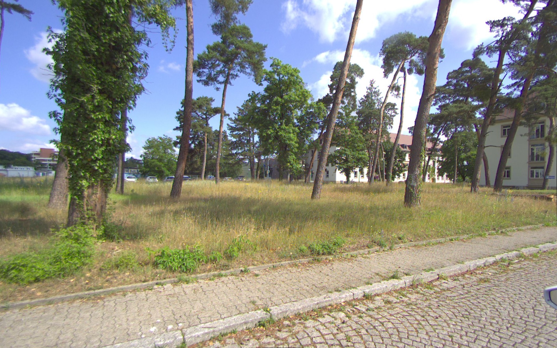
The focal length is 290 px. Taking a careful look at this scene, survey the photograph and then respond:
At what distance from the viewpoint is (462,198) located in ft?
40.6

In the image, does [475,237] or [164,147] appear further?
[164,147]

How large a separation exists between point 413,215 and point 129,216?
8.37 m

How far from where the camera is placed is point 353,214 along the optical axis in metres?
8.85

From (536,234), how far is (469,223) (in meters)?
1.67

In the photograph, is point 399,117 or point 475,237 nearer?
point 475,237

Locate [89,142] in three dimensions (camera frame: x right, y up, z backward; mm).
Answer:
(-3245, 554, -4849)

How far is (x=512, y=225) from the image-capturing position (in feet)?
29.8

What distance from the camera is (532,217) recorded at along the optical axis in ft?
34.0

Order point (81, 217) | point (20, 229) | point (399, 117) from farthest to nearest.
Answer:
point (399, 117), point (20, 229), point (81, 217)

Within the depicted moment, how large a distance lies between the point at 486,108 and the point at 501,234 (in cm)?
1558

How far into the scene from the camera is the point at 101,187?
5.26m

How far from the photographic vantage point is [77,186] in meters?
5.00

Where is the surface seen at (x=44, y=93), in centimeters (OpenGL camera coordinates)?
(-396, 133, -480)

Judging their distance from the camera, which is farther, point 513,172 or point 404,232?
point 513,172

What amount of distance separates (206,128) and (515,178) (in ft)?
167

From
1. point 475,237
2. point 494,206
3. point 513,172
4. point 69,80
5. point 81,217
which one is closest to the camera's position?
point 69,80

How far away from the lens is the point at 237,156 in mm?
70320

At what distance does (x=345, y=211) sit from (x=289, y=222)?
2.78m

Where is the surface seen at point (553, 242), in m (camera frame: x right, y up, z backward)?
(6.99, -1.62, -7.31)

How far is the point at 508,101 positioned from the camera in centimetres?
1821

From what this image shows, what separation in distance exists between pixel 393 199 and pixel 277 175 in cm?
3091

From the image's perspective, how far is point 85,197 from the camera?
5.06 meters
